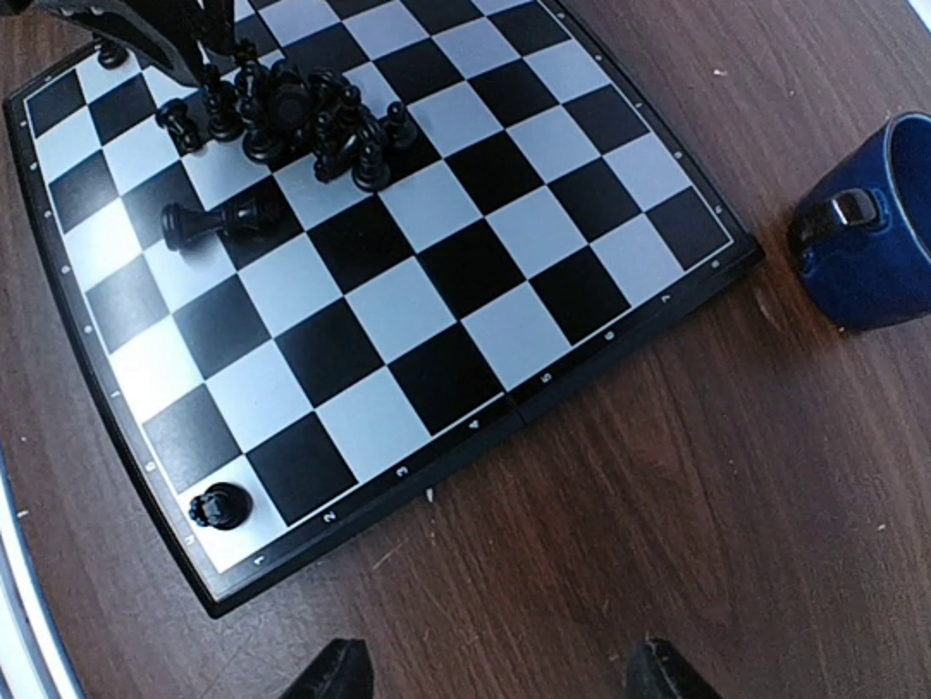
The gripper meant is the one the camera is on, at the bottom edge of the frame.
Compute the x-y correction (end-effector frame, no approach) needed to point the gripper at the dark blue mug. In mm, please.

Right by 163 millimeters, up by 54 millimeters.

Compute the x-y correction (end-effector frame, no approach) needed to point the gripper at the board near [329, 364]. In mm, please.

Left by 61 millimeters, up by 1 millimeter.

If I wanted my jaws lined up with the small glossy black pawn near [222, 510], how far would I slide sideways, in mm?

Left by 97 millimeters.

if the hand moves 40 millimeters straight ahead, does it still fall short of the small glossy black pawn near [222, 510]
Answer yes or no.

Yes.

